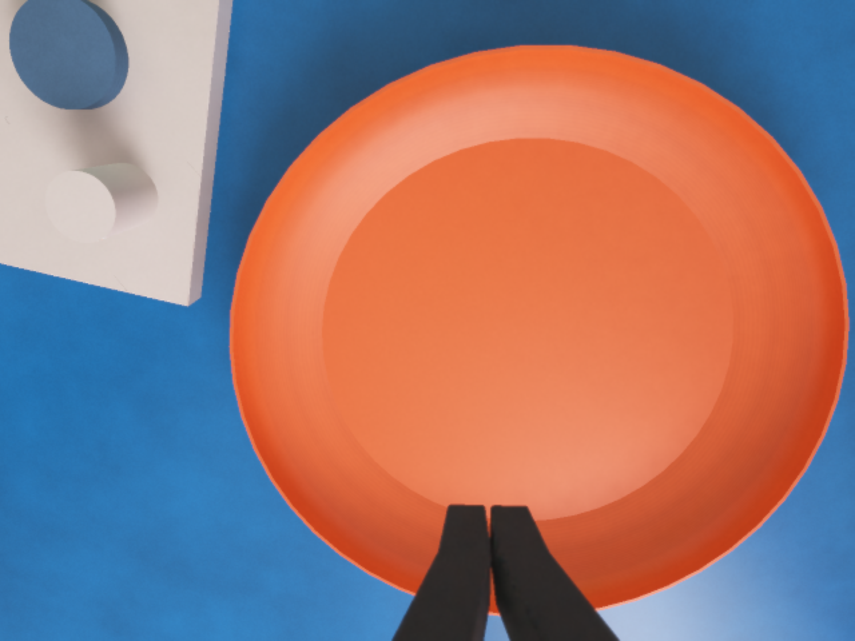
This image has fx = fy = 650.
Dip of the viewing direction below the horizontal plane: 71°
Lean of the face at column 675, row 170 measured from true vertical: 69°
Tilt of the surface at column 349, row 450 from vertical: 69°
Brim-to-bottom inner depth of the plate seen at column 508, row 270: 26 mm
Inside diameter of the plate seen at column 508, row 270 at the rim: 225 mm
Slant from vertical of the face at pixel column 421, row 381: 90°
